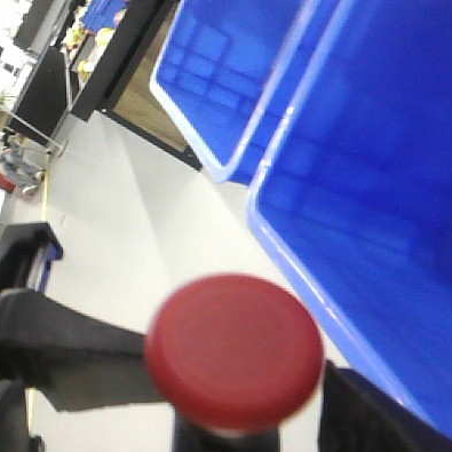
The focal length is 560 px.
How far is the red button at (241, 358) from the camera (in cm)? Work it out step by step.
True size ≈ 3.6 cm
Edges: (175, 292), (294, 411)
Size in pixels = √((294 - 175)² + (411 - 292)²) = 168 px
Distance from the camera = focal length · true size / size in pixels = 560 · 3.6 / 168 = 12.0 cm
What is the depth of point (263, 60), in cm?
81.6
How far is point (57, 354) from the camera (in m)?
0.174
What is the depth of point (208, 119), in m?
0.697
